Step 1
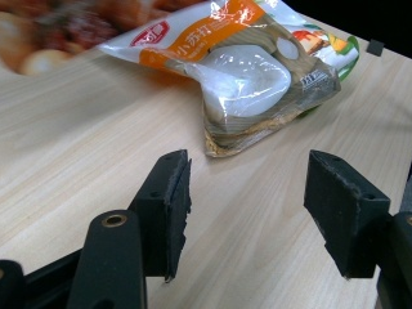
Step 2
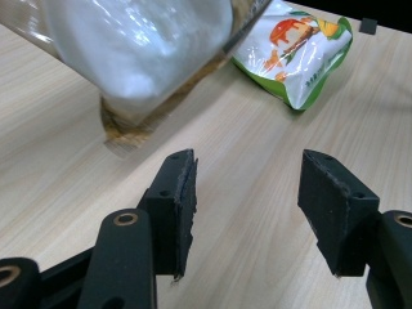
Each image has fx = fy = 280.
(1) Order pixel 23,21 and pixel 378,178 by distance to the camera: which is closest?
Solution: Pixel 23,21 sits closer.
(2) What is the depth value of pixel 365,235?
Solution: Somewhere near 7.1 cm.
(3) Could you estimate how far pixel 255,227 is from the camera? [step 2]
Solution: About 17.5 cm from the camera.
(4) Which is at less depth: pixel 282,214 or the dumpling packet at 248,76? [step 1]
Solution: Pixel 282,214 is closer to the camera.
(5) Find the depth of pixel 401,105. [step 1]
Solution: I'd say 29.5 cm.
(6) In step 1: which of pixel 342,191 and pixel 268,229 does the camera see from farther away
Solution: Pixel 268,229, it's more distant.
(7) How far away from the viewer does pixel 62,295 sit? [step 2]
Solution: Roughly 6.3 cm from the viewpoint.
